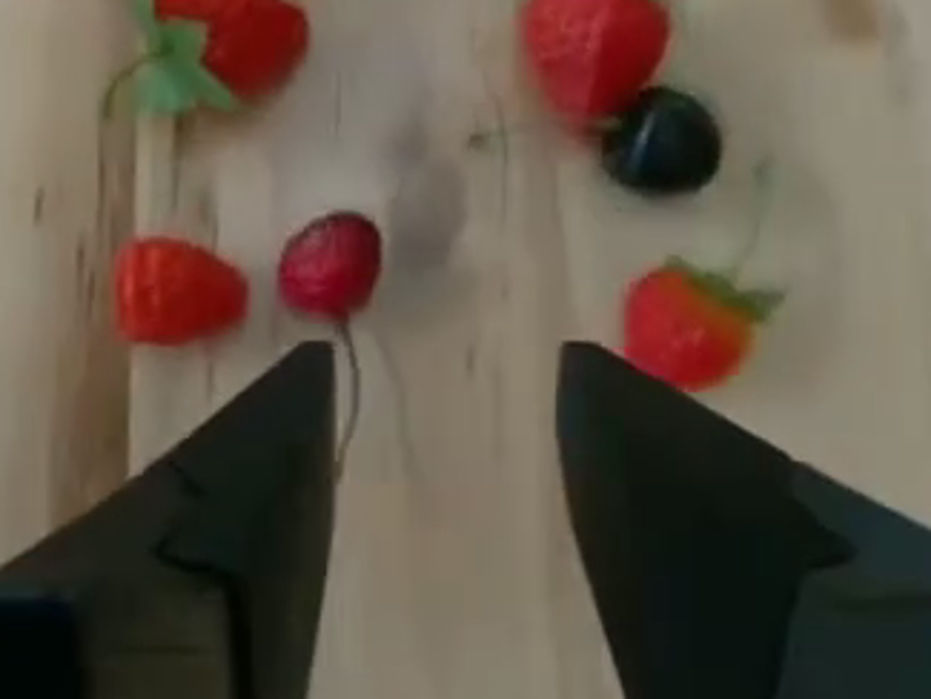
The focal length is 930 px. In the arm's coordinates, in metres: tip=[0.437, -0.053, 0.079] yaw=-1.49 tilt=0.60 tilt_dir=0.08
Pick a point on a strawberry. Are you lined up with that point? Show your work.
Strawberry: at (597, 32)
Going straight down, the gripper lands at: (427, 424)
Offset right in the image ≈ 0.036 m
Offset up in the image ≈ 0.079 m
Image right, in the arm's axes = (cos(yaw), sin(yaw)) = (cos(-1.49), sin(-1.49)) = (0.081, -0.997)
Image up, in the arm's axes = (-sin(yaw), cos(yaw)) = (0.997, 0.081)
Move = offset right × image right + offset up × image up = 0.036 × (0.081, -0.997) + 0.079 × (0.997, 0.081) = (0.082, -0.029) m
Target = tip + move = (0.437, -0.053) + (0.082, -0.029) = (0.519, -0.082) m
Distance to move = √(0.082² + (-0.029)²) = 0.087 m
Lined up (within 0.02 m)? 0.087 ≥ 0.02, so no
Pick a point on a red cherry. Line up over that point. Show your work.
Red cherry: at (327, 264)
Going straight down, the gripper lands at: (427, 424)
Offset right in the image ≈ -0.021 m
Offset up in the image ≈ 0.033 m
Image right, in the arm's axes = (cos(yaw), sin(yaw)) = (cos(-1.49), sin(-1.49)) = (0.081, -0.997)
Image up, in the arm's axes = (-sin(yaw), cos(yaw)) = (0.997, 0.081)
Move = offset right × image right + offset up × image up = -0.021 × (0.081, -0.997) + 0.033 × (0.997, 0.081) = (0.031, 0.024) m
Target = tip + move = (0.437, -0.053) + (0.031, 0.024) = (0.468, -0.029) m
Distance to move = √(0.031² + 0.024²) = 0.039 m
Lined up already (within 0.02 m)? 0.039 ≥ 0.02, so no
